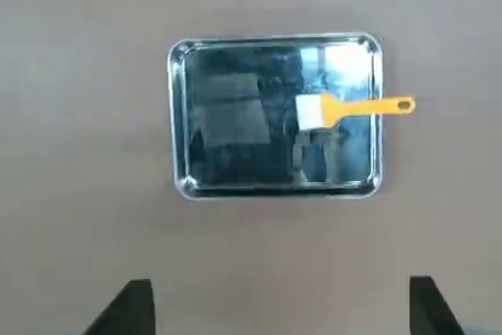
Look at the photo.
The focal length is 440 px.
How far is the small brush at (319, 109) from where the picture was taken in centimetres? Tell me briefly.
Answer: Its depth is about 55.4 cm.
For the fingers to point straight at the small brush, how much horizontal and vertical travel is needed in centimetres? Tell me briefly.
Answer: Roughly 2.0 cm right and 3.1 cm up.
